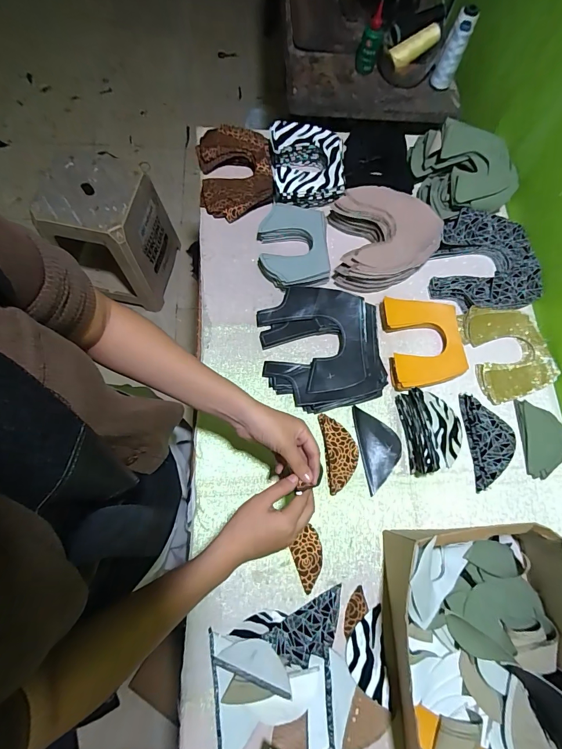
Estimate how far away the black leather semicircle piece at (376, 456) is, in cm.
56.5
